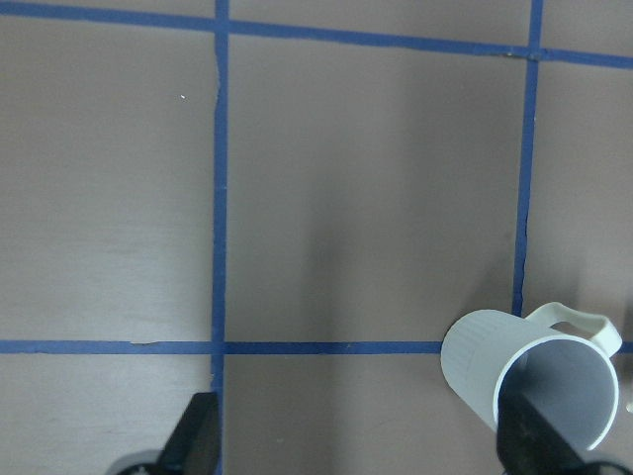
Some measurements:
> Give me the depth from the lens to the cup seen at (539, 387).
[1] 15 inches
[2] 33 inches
1
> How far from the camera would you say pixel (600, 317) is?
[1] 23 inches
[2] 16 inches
2
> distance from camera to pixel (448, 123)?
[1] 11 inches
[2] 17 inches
2
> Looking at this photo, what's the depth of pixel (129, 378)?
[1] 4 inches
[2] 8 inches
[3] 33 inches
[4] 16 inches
4
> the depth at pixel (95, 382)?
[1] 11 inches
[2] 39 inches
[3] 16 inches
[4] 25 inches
3
